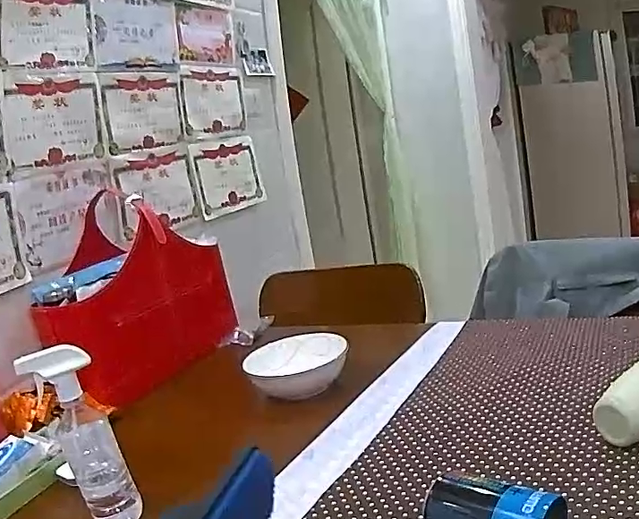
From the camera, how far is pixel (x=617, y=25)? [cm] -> 415.3 centimeters.
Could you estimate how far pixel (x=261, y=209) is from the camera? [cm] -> 168.7 centimeters.
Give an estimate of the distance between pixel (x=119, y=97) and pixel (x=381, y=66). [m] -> 1.558 meters.
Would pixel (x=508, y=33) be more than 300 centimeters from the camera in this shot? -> Yes.
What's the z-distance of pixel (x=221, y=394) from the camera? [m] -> 0.901 meters.
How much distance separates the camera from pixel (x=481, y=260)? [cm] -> 257.4 centimeters.
